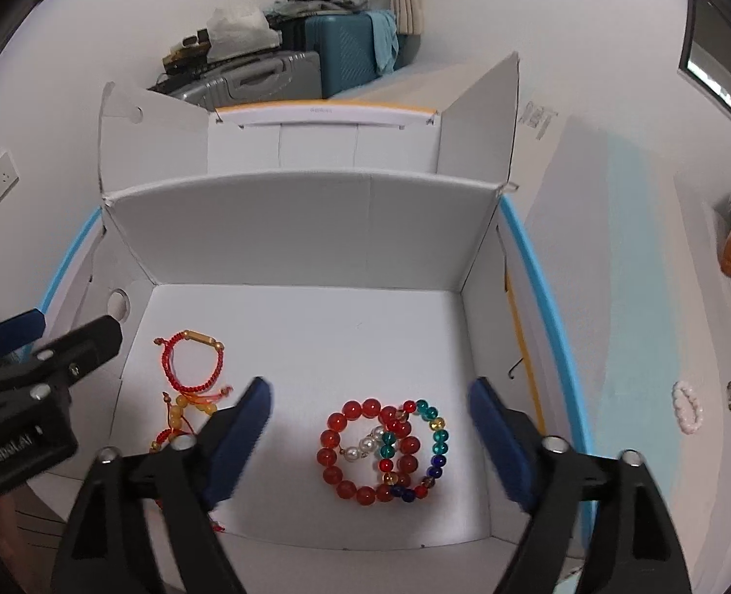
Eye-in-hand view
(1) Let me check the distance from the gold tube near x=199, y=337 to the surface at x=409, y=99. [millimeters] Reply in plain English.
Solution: Measured in 3D, the distance from the gold tube near x=199, y=337 to the surface at x=409, y=99 is 716 millimeters.
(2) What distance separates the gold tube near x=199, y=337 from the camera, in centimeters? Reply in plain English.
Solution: The camera sees the gold tube near x=199, y=337 at a depth of 23.6 centimeters.
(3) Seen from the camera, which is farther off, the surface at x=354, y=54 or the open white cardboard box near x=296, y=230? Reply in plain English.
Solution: Seen from the camera, of the surface at x=354, y=54 and the open white cardboard box near x=296, y=230 the further one is the surface at x=354, y=54.
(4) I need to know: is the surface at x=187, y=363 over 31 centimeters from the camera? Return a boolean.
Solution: false
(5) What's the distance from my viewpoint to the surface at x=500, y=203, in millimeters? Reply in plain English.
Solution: The surface at x=500, y=203 lies at roughly 185 millimeters from the camera.
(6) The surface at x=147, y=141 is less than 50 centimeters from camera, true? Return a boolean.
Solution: true
